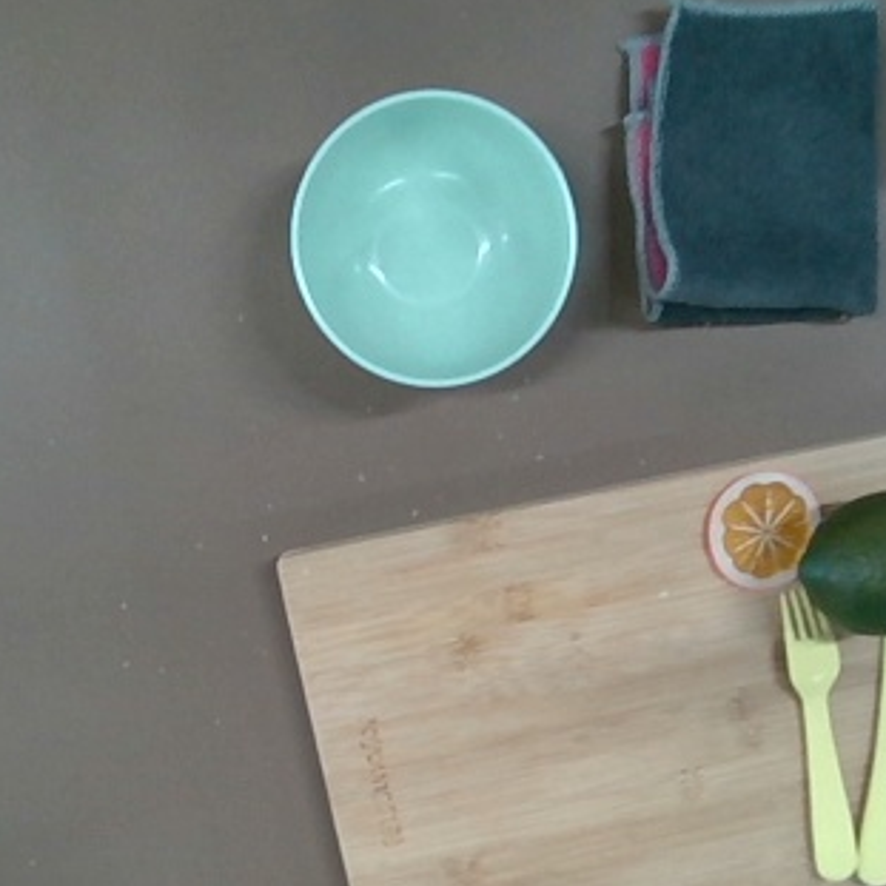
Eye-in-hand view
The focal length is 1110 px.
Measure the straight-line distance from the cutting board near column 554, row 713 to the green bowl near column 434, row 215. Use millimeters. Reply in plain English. The straight-line distance between the cutting board near column 554, row 713 and the green bowl near column 434, row 215 is 244 mm.
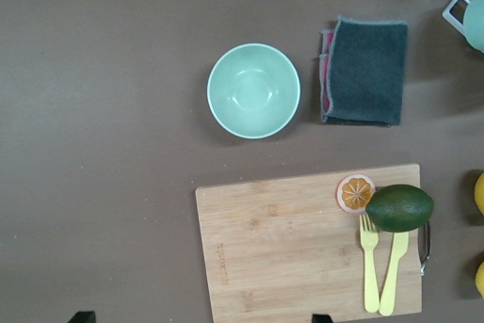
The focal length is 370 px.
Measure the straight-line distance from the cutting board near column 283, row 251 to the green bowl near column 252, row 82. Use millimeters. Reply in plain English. The straight-line distance between the cutting board near column 283, row 251 and the green bowl near column 252, row 82 is 253 mm.
